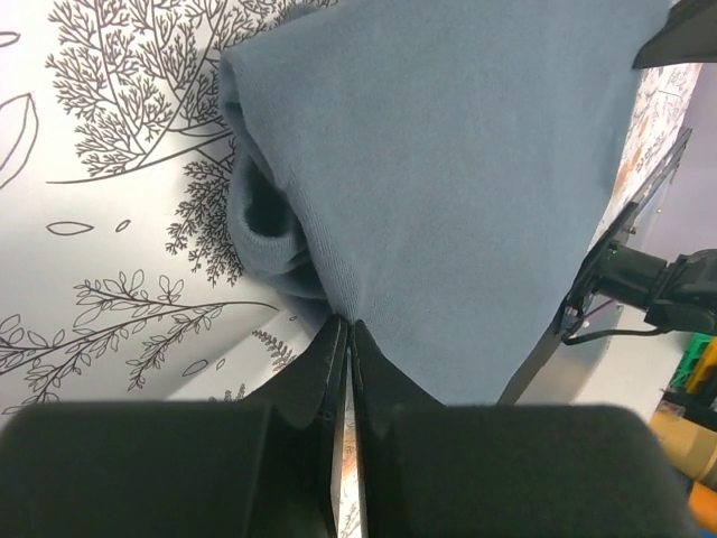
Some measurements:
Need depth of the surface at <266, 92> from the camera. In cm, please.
10.1 centimetres.
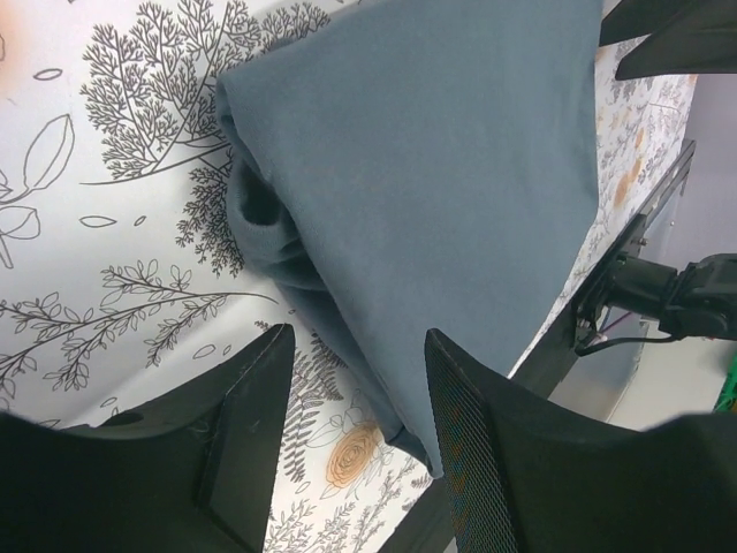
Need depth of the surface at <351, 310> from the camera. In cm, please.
16.7 centimetres.
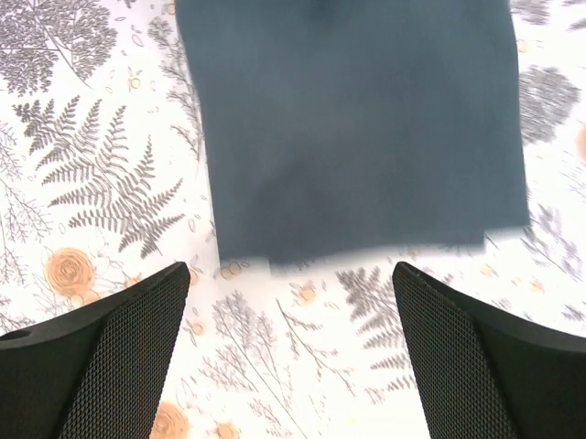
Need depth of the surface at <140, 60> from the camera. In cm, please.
27.4 centimetres.
